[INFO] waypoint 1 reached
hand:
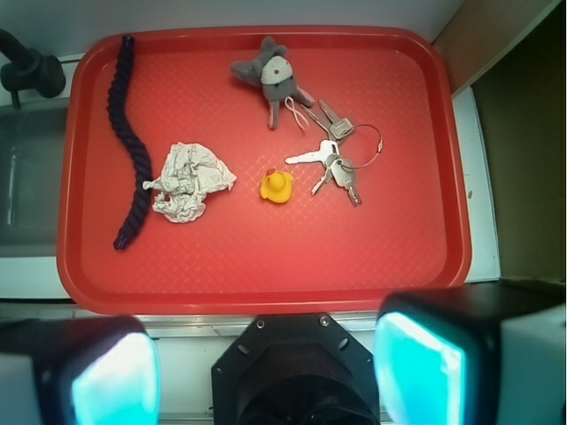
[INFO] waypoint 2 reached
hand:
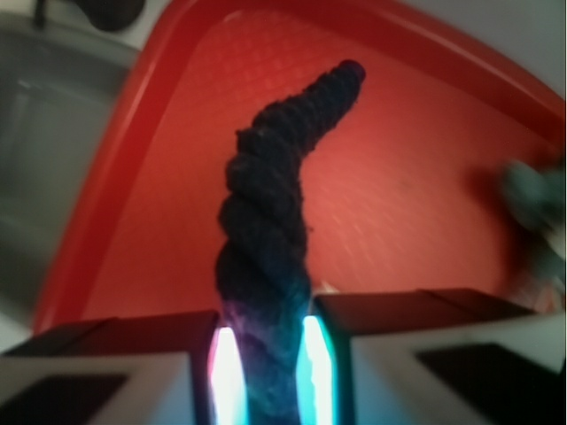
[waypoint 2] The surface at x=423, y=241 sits 14.1 cm from the camera.
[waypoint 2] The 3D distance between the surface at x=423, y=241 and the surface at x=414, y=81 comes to 7.8 cm.
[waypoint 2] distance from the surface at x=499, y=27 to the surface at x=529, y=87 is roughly 3.2 cm
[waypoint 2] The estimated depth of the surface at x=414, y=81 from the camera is 13.8 cm.
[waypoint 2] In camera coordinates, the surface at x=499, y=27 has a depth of 12.4 cm.
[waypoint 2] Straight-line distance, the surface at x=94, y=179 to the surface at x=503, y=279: 20.5 cm.
